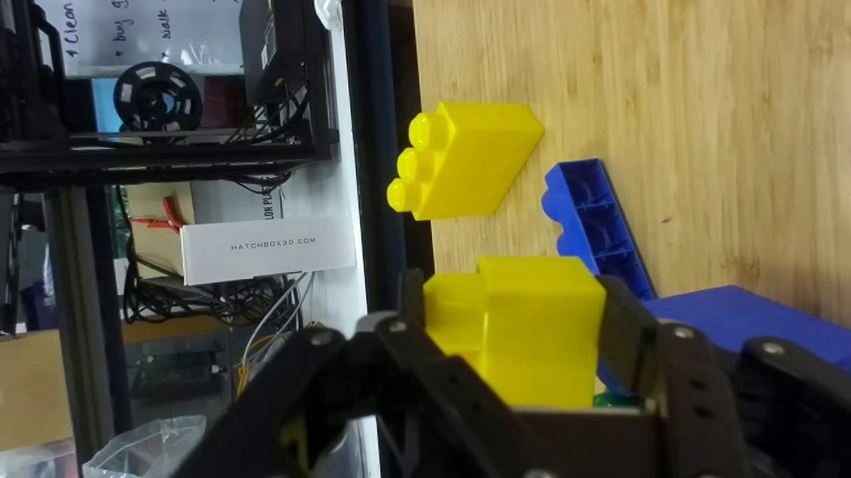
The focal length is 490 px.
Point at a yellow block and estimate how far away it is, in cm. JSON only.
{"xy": [474, 138], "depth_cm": 35.2}
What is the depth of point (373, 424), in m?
0.674
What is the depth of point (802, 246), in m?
0.225
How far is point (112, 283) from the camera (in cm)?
110.9
